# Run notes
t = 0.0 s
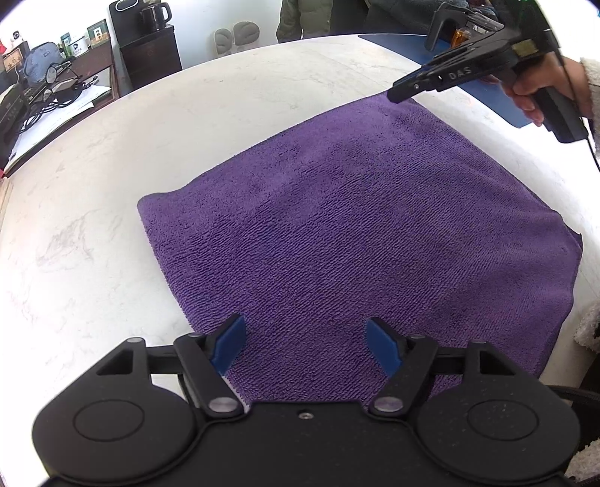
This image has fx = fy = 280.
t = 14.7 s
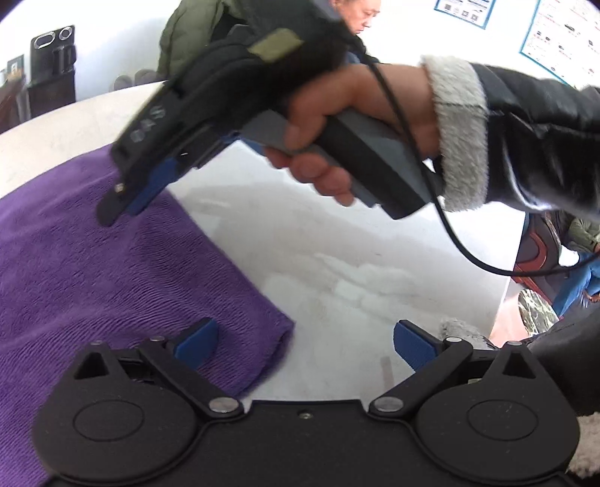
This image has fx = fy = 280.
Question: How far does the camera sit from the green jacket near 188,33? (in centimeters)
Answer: 72.9 cm

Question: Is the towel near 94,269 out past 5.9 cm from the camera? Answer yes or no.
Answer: yes

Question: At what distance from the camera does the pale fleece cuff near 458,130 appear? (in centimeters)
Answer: 11.9 cm

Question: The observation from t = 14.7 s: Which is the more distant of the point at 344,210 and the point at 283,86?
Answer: the point at 344,210

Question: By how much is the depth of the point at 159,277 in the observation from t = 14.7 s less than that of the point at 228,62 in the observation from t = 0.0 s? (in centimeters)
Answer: 20.9 cm

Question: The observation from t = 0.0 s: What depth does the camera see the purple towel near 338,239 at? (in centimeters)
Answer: 18.8 cm

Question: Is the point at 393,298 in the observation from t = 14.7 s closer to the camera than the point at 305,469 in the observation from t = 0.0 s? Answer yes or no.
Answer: no

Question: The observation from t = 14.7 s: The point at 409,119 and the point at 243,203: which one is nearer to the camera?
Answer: the point at 409,119

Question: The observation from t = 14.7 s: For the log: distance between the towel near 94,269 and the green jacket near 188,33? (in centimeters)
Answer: 107.3 cm

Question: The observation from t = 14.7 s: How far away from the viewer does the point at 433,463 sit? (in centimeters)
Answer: 4.0 cm

